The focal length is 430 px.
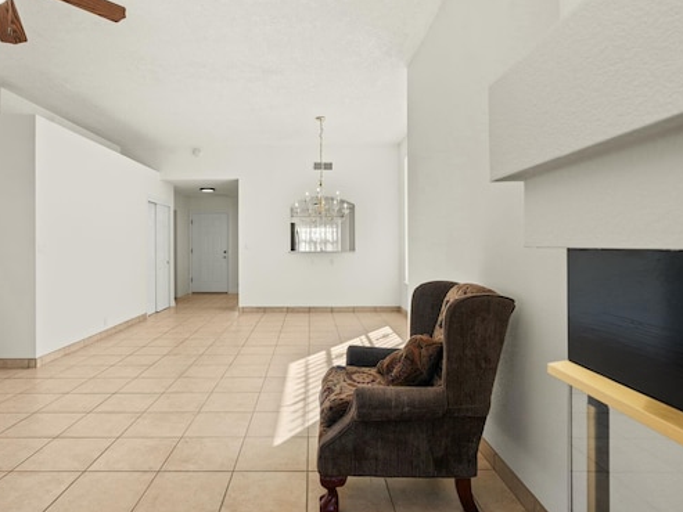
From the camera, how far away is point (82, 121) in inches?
246

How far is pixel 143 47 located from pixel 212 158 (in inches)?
164

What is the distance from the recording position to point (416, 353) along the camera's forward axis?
2.17 m

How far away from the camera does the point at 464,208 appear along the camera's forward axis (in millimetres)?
2857

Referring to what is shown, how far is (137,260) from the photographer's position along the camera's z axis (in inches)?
275

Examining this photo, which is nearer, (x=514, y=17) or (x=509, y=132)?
(x=509, y=132)

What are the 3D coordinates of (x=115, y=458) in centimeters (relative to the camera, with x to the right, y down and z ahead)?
(-138, 124, 257)

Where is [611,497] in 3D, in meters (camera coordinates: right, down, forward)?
(0.61, 0.55, 1.04)

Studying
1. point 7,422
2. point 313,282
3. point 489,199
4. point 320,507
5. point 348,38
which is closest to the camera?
point 320,507

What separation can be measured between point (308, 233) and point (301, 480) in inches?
238

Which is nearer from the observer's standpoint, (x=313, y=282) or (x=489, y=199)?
(x=489, y=199)

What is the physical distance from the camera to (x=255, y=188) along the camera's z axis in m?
8.10

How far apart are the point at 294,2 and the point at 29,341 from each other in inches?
169

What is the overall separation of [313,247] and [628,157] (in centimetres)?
752

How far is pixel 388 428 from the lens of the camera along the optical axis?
1998mm

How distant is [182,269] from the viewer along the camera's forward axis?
35.6 ft

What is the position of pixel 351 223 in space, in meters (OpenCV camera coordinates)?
(0.17, -0.63, 8.30)

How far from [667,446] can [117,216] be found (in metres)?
6.79

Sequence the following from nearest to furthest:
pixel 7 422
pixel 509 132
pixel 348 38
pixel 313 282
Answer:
pixel 509 132 < pixel 7 422 < pixel 348 38 < pixel 313 282

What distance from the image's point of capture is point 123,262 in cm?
647

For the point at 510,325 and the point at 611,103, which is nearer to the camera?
the point at 611,103

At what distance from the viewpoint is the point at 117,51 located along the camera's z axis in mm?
3985

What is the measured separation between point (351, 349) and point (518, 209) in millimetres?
1469
